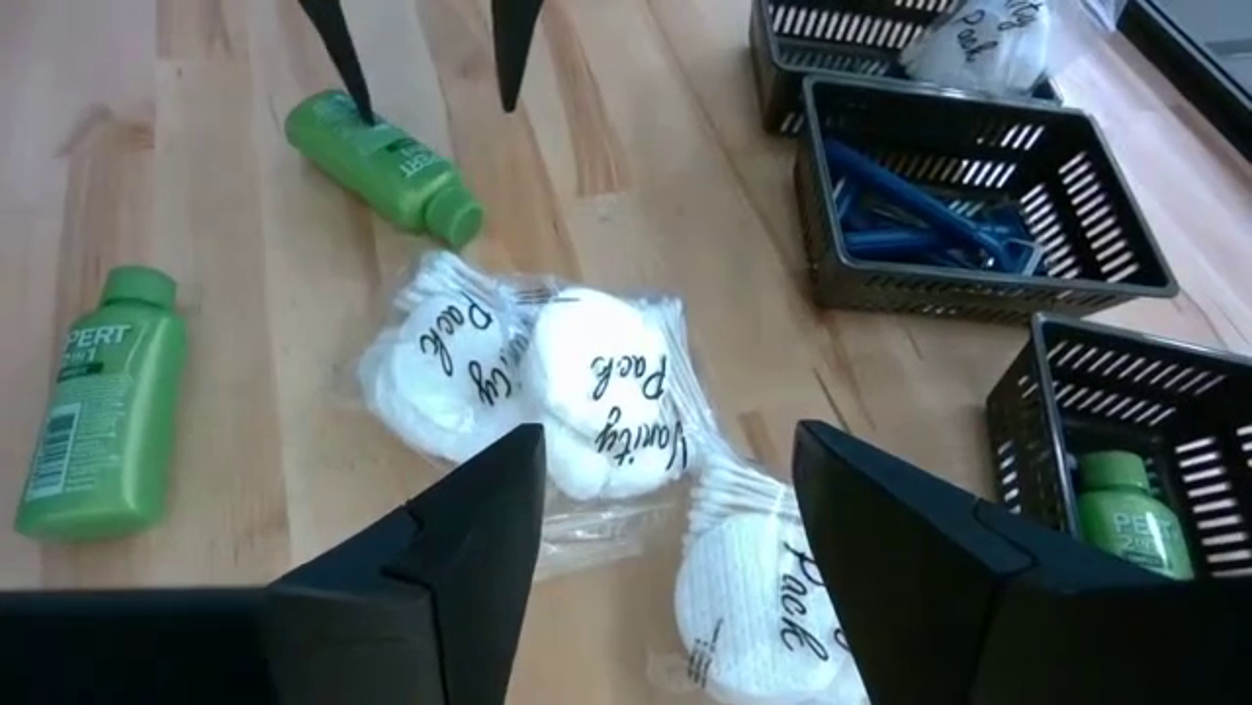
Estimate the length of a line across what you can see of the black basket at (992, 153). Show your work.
Physical span ≈ 11.1 cm
Opposite edges: (977, 321), (998, 102)
Apparent span = √((998 − 977)² + (321 − 102)²) = 220 px
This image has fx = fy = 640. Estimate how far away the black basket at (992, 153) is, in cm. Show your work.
Distance from the camera = focal length × physical span / apparent span = 640 × 11.1 / 220 = 32.3 cm
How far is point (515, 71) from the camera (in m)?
0.302
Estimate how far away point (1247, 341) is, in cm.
33.1
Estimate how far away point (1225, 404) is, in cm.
26.2
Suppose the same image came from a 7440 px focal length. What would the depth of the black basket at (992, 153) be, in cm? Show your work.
Distance from the camera = focal length × physical span / apparent span = 7440 × 11.1 / 220 = 375.4 cm
